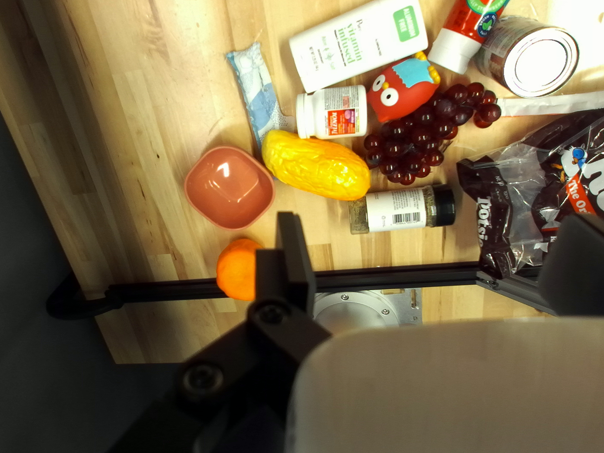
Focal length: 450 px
width across the pink bowl @ x=229, y=188:
10 cm
the blue-and-white packet @ x=253, y=84/the metal can @ x=540, y=60 farther from lens:
the blue-and-white packet
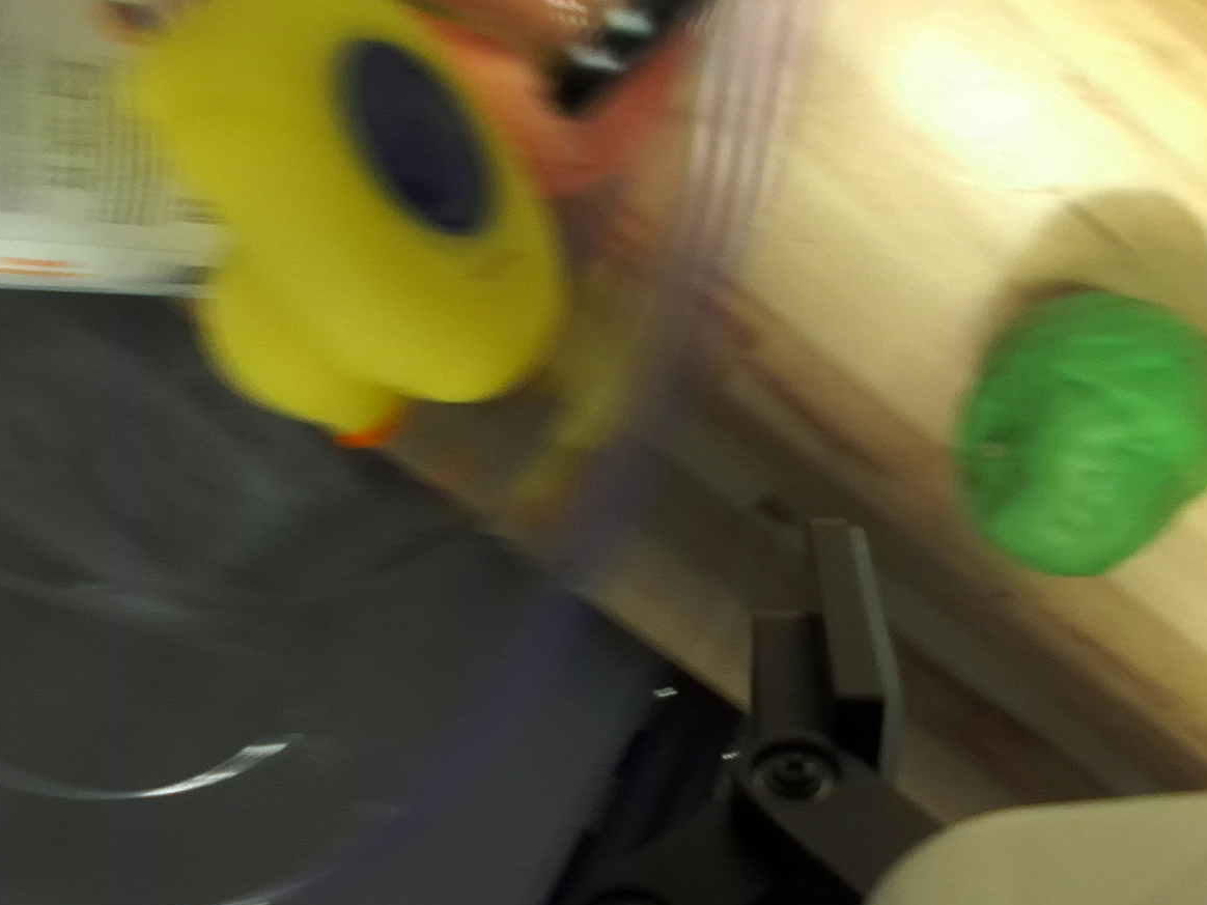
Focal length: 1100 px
width across the green pear @ x=1106, y=434:
6 cm
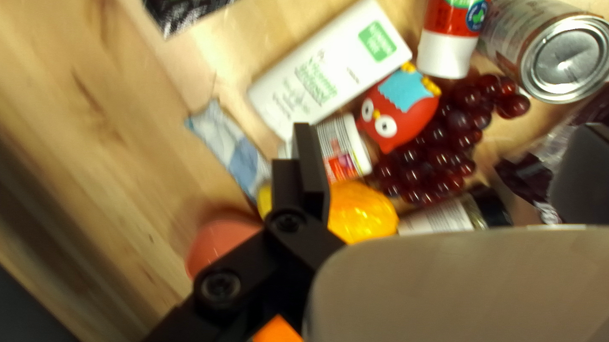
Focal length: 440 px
width across the white box @ x=277, y=97:
6 cm
